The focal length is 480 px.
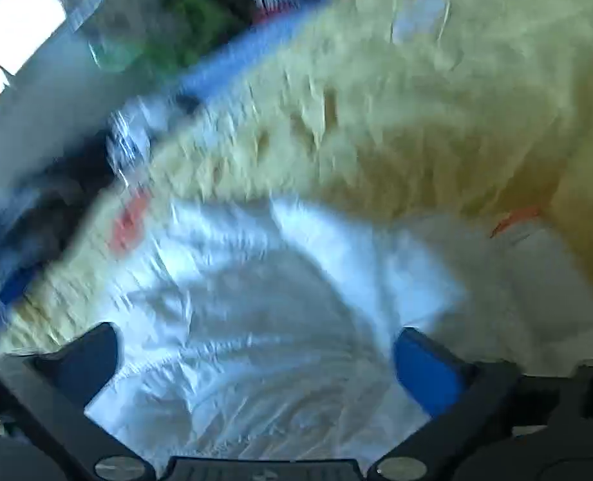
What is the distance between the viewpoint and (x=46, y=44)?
6.852ft

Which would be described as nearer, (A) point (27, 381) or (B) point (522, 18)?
(A) point (27, 381)

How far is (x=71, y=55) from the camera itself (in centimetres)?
218.2

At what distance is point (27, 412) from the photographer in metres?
0.066

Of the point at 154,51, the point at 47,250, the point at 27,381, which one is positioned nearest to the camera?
the point at 27,381

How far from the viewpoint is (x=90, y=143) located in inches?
39.77

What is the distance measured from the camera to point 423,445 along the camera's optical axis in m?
0.066

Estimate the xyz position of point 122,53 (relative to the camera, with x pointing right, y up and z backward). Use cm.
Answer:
(-79.7, 86.1, -199.2)

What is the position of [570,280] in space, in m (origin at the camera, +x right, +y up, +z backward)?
(0.108, -0.016, -0.168)

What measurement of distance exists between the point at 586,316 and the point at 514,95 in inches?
6.45

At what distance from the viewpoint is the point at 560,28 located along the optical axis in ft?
0.859

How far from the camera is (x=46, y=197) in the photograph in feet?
2.734

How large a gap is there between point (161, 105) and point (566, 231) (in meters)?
0.775

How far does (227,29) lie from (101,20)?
62.0 cm

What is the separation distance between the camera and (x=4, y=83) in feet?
6.456

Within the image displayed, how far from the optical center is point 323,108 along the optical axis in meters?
0.431

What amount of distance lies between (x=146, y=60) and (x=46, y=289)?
1585mm

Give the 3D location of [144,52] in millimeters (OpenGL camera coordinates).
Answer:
(-679, 849, -1974)

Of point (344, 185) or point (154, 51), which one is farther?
point (154, 51)

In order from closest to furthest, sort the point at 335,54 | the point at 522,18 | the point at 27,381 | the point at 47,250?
the point at 27,381 → the point at 522,18 → the point at 335,54 → the point at 47,250

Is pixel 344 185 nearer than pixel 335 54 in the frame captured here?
Yes

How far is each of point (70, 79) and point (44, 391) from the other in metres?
2.535

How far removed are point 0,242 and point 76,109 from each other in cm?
169.4
